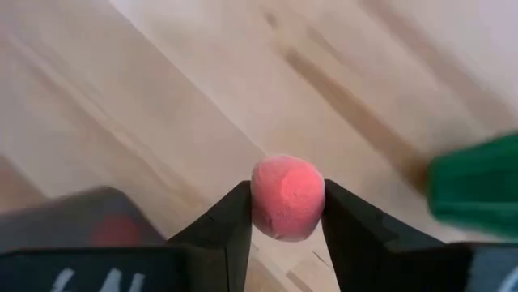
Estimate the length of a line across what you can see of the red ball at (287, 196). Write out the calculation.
Actual size ≈ 3.1 cm
Edges: (287, 156), (287, 240)
Size in the image = 240 - 156 = 84 px
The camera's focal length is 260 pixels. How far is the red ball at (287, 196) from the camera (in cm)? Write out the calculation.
Depth = focal length × actual size / size in the image = 260 × 3.1 / 84 = 9.6 cm
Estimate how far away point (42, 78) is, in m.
0.167
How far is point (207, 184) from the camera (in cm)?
15.9
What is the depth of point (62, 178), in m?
0.178
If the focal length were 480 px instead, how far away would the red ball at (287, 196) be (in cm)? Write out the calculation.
Depth = focal length × actual size / size in the image = 480 × 3.1 / 84 = 17.7 cm
